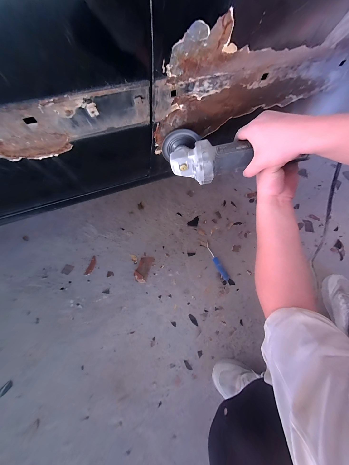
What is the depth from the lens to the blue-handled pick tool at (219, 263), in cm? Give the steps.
Edges: (206, 245), (228, 281)
True size parallel to the image plane: about 17.8 cm
Size in pixels = sqrt((228 - 206)^2 + (281 - 245)^2) = 42 px
Focal length: about 160 px
Distance = focal length * true size / size in pixels = 160 * 17.8 / 42 = 67.8 cm
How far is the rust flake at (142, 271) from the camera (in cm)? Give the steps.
Edges: (148, 256), (138, 282)
True size parallel to the image plane: about 11.5 cm
Size in pixels = sqrt((148 - 138)^2 + (282 - 256)^2) = 28 px
Distance = focal length * true size / size in pixels = 160 * 11.5 / 28 = 65.7 cm
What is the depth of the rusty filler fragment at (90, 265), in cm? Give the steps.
Edges: (95, 256), (85, 275)
True size parallel to the image plane: about 9.3 cm
Size in pixels = sqrt((95 - 85)^2 + (275 - 256)^2) = 21 px
Distance = focal length * true size / size in pixels = 160 * 9.3 / 21 = 70.9 cm
